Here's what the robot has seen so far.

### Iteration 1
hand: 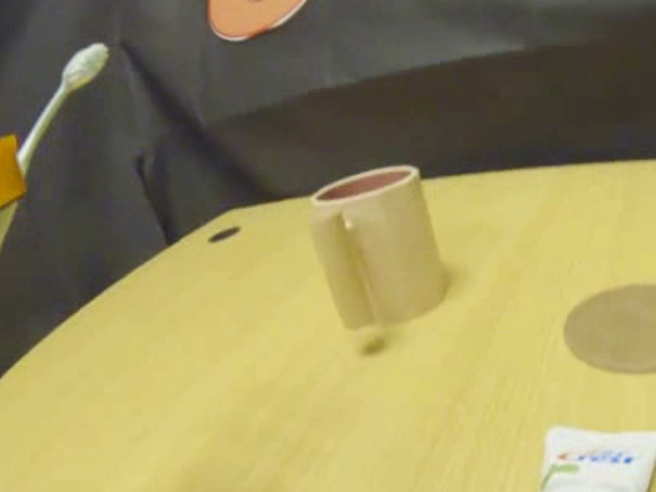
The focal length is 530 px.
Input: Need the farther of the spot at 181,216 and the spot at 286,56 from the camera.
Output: Between the spot at 181,216 and the spot at 286,56, the one lying at greater depth is the spot at 181,216.
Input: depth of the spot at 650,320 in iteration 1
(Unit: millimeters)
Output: The range from the camera to the spot at 650,320 in iteration 1 is 252 millimeters.

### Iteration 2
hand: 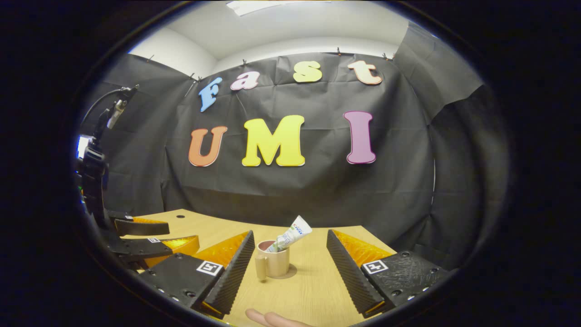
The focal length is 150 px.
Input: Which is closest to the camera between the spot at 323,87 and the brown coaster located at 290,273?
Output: Between the brown coaster located at 290,273 and the spot at 323,87, the nearer to the camera turns out to be the brown coaster located at 290,273.
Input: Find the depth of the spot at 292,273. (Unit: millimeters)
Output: The spot at 292,273 appears at a camera distance of 296 millimeters.
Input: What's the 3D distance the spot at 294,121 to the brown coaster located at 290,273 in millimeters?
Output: Between the spot at 294,121 and the brown coaster located at 290,273, the distance is 788 millimeters.
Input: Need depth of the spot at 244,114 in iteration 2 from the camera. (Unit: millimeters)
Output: As far as I can tell, the spot at 244,114 in iteration 2 is 879 millimeters from the camera.
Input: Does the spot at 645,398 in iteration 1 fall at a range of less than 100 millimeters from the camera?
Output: No.
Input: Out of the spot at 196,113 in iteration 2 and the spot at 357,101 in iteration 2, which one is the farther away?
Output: Of the spot at 196,113 in iteration 2 and the spot at 357,101 in iteration 2, the more distant from the viewpoint is the spot at 196,113 in iteration 2.
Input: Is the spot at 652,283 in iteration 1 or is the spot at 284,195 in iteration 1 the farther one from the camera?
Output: Depth comparison of the spot at 652,283 in iteration 1 and the spot at 284,195 in iteration 1: the farther is the spot at 284,195 in iteration 1.
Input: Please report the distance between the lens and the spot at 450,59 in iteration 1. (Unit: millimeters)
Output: The camera is separated from the spot at 450,59 in iteration 1 by 681 millimeters.
